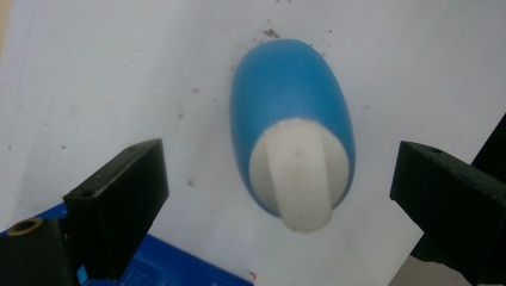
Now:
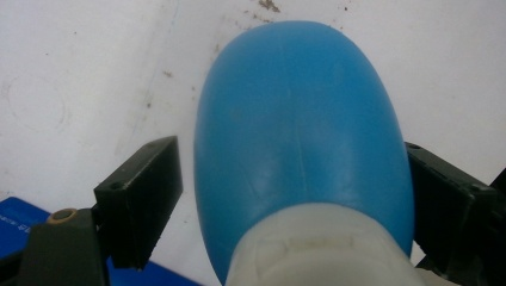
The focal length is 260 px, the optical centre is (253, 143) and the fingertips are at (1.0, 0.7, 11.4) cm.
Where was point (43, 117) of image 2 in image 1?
[99, 131]
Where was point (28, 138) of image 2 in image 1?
[86, 149]
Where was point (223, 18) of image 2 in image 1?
[237, 45]
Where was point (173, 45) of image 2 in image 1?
[199, 68]
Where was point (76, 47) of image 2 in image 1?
[127, 75]
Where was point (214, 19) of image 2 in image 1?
[229, 47]
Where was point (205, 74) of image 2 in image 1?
[226, 88]
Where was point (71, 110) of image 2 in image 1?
[120, 123]
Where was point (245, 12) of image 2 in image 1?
[253, 40]
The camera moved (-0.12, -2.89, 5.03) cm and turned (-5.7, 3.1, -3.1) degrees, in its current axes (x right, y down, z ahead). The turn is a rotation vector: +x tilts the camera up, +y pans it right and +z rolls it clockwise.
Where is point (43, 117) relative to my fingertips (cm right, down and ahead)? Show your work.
Same point in image 1: (99, 131)
Lens distortion: small
With the camera's turn undone = (99, 131) rotated by (5.7, -3.1, 3.1) degrees = (79, 95)
Shift in x = 79 - 43 = 36 px
Pixels from centre = 79 - 253 = -174 px
Depth = (focal length × move right - pixels from centre × move ahead) / shift = (260 × (-0.12) - (-174) × 5.03) / 36 = (-31.2 - (-875.22)) / 36 = 844.02 / 36 = 23.4 cm
Right of the camera ≈ -19.1 cm
Down from the camera ≈ -2.4 cm
Offset = (right, down, depth) - fingertips = (-19.1, -2.4, 23.4) - (1.0, 0.7, 11.4) = (-20.1, -3.1, 12.0) cm
Between the fingers? no
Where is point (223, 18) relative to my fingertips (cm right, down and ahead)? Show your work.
Same point in image 1: (237, 45)
Lens distortion: small
With the camera's turn undone = (237, 45) rotated by (5.7, -3.1, 3.1) degrees = (228, 13)
Shift in x = 228 - 223 = 5 px, too small to triangulate
Depth by eye ≈ 19.7 cm
Right of the camera = (x - centre x) × depth / focal length = (223 - 253) × 19.7 / 260 = -2.3 cm
Down from the camera = (y - centre y) × depth / focal length = (18 - 143) × 19.7 / 260 = -9.5 cm
Offset = (right, down, depth) - fingertips = (-2.3, -9.5, 19.7) - (1.0, 0.7, 11.4) = (-3.3, -10.2, 8.3) cm
Between the fingers? no
